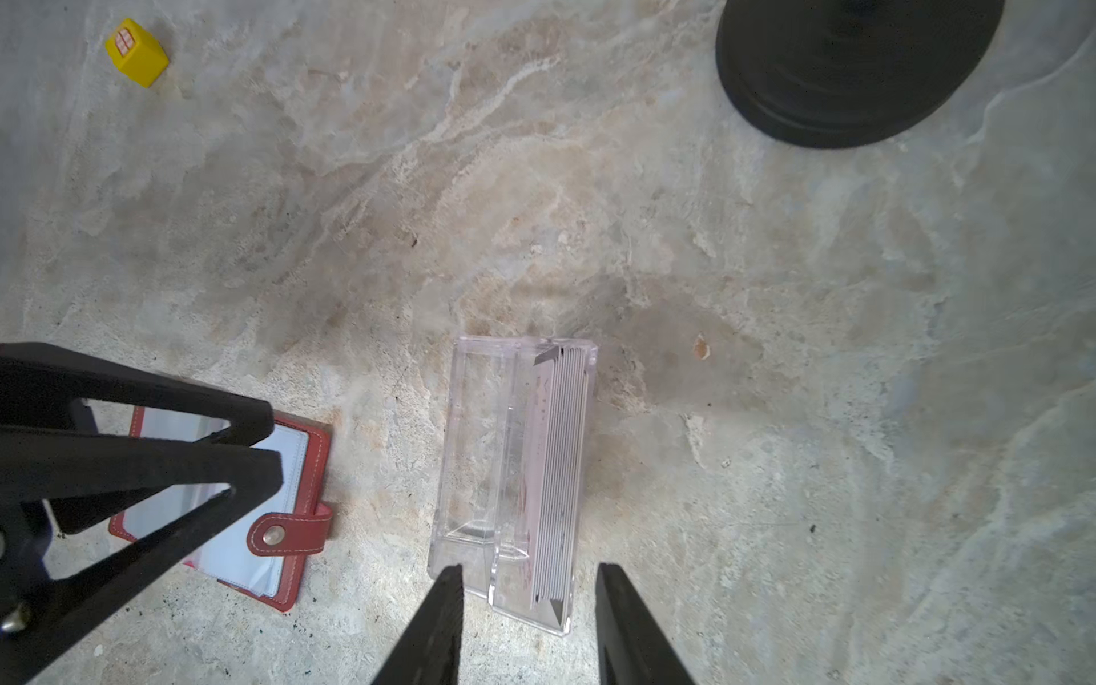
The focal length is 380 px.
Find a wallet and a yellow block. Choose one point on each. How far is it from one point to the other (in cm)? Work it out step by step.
Wallet: at (317, 468), depth ≈ 24.0 cm
Yellow block: at (137, 53), depth ≈ 29.1 cm
Gap in the image plane ≈ 32.6 cm
Depth gap = 29.1 − 24.0 = 5.1 cm
Distance = √(gap in the image plane² + depth gap²) = √(32.6² + 5.1²) = 33.0 cm
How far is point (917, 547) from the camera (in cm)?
17.0
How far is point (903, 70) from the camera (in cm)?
17.7
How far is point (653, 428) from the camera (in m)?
0.200
